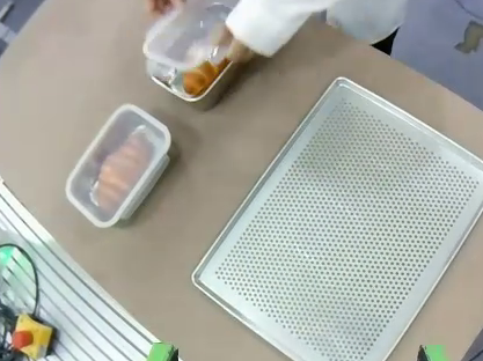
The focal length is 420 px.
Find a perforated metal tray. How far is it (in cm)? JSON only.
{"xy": [345, 236], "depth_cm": 61.9}
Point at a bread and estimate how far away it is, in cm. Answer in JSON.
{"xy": [124, 167], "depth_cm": 65.8}
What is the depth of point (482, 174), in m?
0.607
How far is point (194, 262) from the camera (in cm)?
64.5
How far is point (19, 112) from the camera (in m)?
0.755
